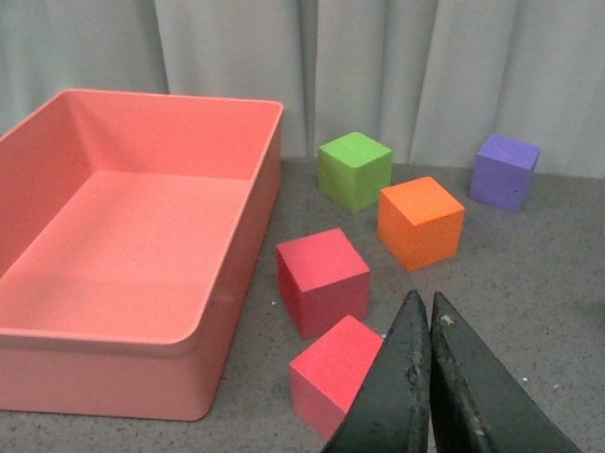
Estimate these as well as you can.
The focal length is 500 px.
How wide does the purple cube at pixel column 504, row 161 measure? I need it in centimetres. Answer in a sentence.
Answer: Width-wise, the purple cube at pixel column 504, row 161 comes in at 6.3 cm.
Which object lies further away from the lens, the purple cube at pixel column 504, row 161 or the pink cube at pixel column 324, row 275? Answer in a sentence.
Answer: Seen from the camera, of the purple cube at pixel column 504, row 161 and the pink cube at pixel column 324, row 275 the further one is the purple cube.
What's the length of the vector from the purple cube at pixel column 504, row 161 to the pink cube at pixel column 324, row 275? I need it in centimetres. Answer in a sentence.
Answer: Measured in 3D, the distance from the purple cube at pixel column 504, row 161 to the pink cube at pixel column 324, row 275 is 26.5 cm.
